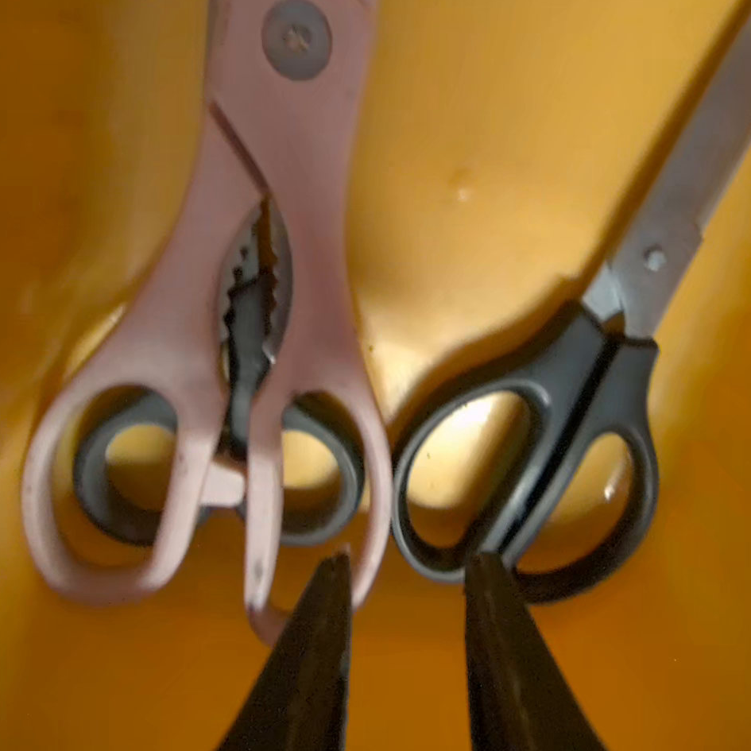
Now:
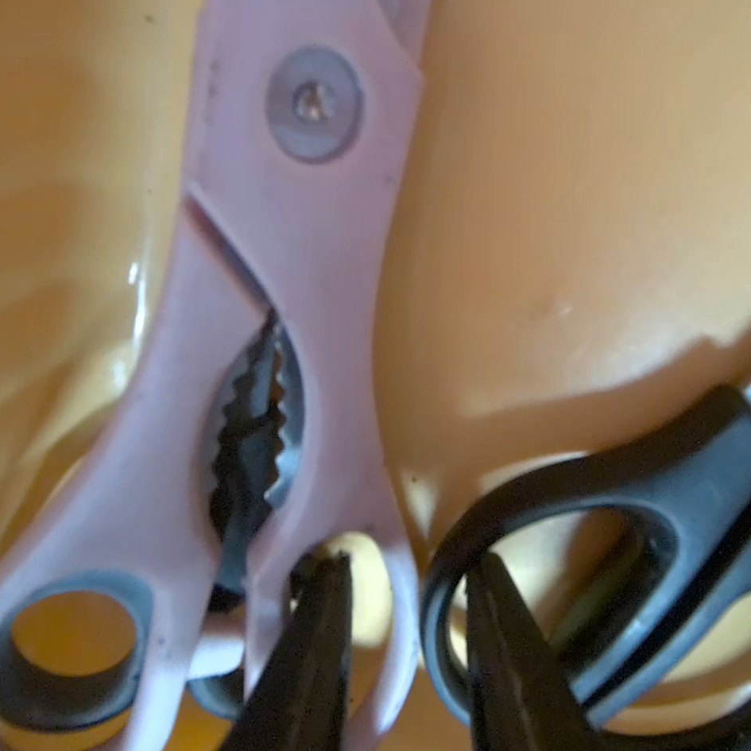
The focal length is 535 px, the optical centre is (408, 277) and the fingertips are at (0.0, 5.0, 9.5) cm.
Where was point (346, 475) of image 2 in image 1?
[325, 332]
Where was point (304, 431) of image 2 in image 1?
[293, 293]
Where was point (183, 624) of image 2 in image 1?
[201, 443]
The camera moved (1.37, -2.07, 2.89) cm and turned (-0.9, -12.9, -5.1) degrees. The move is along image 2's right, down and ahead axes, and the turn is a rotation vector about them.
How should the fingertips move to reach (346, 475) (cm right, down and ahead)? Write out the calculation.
Same point in image 1: (325, 332)
Lens distortion: small
Corrected for the turn = (325, 332) rotated by (0.9, 12.9, 5.1) degrees = (442, 321)
Shift in y = 321 - 475 = -154 px
Pixels from centre = 321 - 277 = 44 px
Depth = (focal length * move down - pixels from centre * move ahead) / shift = (535 * (-2.07) - 44 * 2.89) / (-154) = (-1107.45 - 127.16) / (-154) = -1234.61 / (-154) = 8.0 cm
Right of the camera: about -0.9 cm
Down from the camera: about 2.8 cm
Offset = (right, down, depth) - fingertips = (-0.9, 2.8, 8.0) - (0.0, 5.0, 9.5) = (-0.9, -2.2, -1.5) cm
Is that point where the fingertips would close? no
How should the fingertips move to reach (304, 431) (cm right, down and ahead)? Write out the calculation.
Same point in image 1: (293, 293)
Lens distortion: small
Corrected for the turn = (293, 293) rotated by (0.9, 12.9, 5.1) degrees = (414, 280)
Shift in y = 280 - 431 = -151 px
Pixels from centre = 280 - 277 = 3 px
Depth = (focal length * move down - pixels from centre * move ahead) / shift = (535 * (-2.07) - 3 * 2.89) / (-151) = (-1107.45 - 8.67) / (-151) = -1116.12 / (-151) = 7.4 cm
Right of the camera = (x - centre x) * depth / focal length = (304 - 408) * 7.4 / 535 = -1.4 cm
Down from the camera = (y - centre y) * depth / focal length = (431 - 277) * 7.4 / 535 = 2.1 cm
Offset = (right, down, depth) - fingertips = (-1.4, 2.1, 7.4) - (0.0, 5.0, 9.5) = (-1.4, -2.9, -2.1) cm
Is that point where the fingertips would close? no
